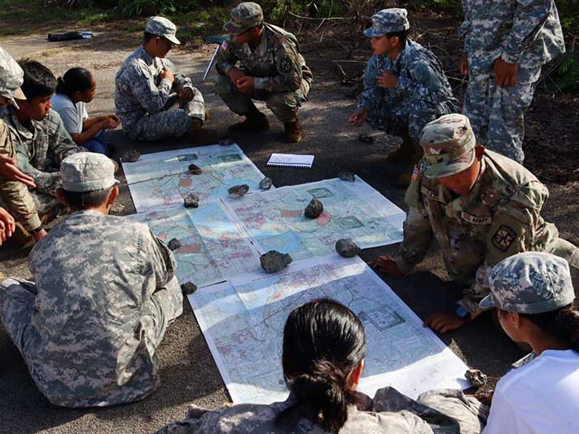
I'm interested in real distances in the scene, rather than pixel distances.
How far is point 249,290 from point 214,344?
0.49m

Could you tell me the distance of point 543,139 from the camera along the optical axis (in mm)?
5519

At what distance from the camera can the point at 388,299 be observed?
3370 mm

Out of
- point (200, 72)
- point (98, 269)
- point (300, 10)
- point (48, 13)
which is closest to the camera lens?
point (98, 269)

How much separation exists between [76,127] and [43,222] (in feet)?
3.30

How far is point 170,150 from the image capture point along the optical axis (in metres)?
5.50

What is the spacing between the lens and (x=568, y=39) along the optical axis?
7208mm

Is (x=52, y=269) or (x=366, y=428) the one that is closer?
(x=366, y=428)

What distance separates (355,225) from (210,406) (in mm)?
1890

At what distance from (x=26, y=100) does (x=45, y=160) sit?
0.58 meters

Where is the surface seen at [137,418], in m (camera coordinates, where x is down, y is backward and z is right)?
(0.95, -2.65, -0.72)

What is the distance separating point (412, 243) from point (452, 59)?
4798 mm

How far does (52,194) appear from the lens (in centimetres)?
411

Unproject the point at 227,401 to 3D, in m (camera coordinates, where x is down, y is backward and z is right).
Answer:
(0.90, -2.74, -0.30)

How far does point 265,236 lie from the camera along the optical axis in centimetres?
402

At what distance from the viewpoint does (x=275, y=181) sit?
4.87 metres

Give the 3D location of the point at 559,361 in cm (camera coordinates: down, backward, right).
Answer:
(46, -178, 86)

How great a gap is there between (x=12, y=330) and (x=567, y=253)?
285 cm

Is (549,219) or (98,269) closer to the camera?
(98,269)

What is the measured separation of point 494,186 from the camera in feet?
9.57

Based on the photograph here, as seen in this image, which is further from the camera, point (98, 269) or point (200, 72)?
point (200, 72)

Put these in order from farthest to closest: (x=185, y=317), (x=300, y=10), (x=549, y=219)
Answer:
1. (x=300, y=10)
2. (x=549, y=219)
3. (x=185, y=317)

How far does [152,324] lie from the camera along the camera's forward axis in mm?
2836
